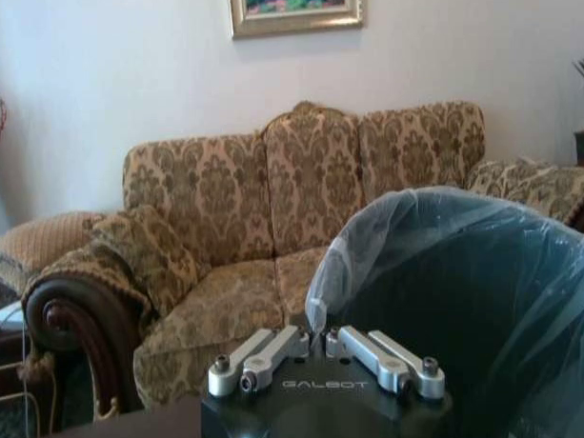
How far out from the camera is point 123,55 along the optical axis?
5.867ft

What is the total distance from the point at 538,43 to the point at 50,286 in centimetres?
288.5

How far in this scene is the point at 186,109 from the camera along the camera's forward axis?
6.122 feet

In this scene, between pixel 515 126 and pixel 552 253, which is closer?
pixel 552 253

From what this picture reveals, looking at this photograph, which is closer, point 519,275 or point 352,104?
point 519,275

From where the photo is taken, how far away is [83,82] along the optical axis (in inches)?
70.20

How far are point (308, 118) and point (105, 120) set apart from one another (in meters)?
1.18

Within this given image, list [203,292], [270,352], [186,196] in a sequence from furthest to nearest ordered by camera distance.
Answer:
[186,196] > [203,292] > [270,352]

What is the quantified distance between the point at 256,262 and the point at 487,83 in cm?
178.7

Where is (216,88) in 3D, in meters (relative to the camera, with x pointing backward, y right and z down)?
(-1.872, -0.455, -0.592)

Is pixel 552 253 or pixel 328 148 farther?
pixel 328 148

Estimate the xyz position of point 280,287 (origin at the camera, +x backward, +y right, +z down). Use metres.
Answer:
(-1.318, -0.050, 0.216)

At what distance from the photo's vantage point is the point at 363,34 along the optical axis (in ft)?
6.34

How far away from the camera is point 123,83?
1.81 meters

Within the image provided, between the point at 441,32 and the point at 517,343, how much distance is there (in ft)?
7.00

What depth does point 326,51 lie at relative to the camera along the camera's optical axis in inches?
75.66

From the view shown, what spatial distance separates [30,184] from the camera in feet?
5.97

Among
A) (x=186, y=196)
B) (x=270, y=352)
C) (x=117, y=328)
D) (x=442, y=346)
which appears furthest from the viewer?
(x=186, y=196)

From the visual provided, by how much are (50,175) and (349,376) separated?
86.87 inches

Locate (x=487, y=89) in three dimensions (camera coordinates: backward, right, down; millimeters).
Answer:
(-2060, 1322, -657)

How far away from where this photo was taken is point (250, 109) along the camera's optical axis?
191.0 centimetres

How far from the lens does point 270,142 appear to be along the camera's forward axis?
5.579 feet

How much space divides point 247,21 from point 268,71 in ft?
0.80
